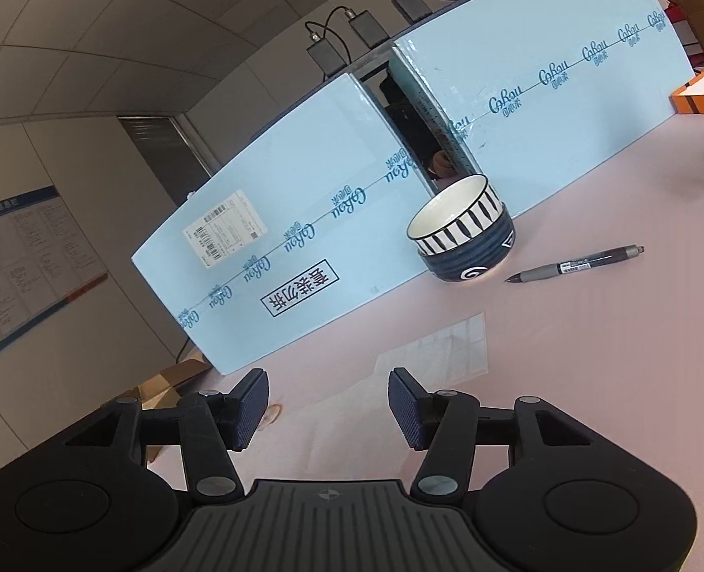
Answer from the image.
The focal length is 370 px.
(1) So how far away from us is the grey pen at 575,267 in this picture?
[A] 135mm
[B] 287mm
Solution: [B]
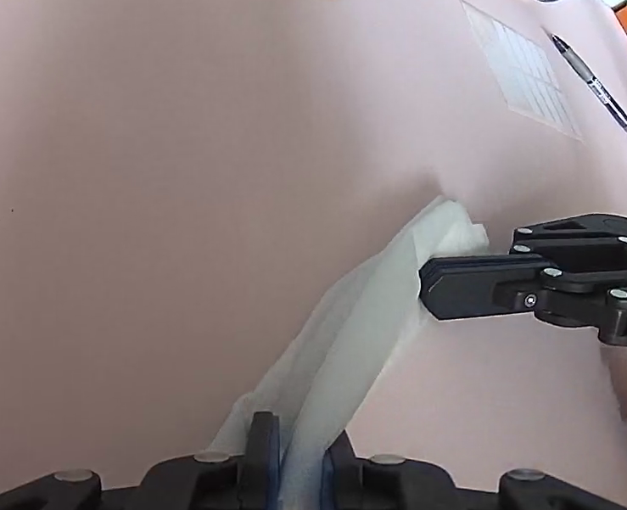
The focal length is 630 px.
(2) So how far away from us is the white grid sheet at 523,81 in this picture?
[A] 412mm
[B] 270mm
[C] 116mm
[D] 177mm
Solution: [A]
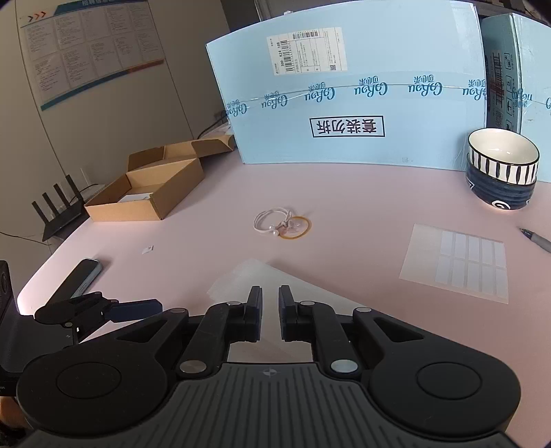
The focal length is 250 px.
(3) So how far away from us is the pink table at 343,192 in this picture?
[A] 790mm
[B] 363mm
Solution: [B]
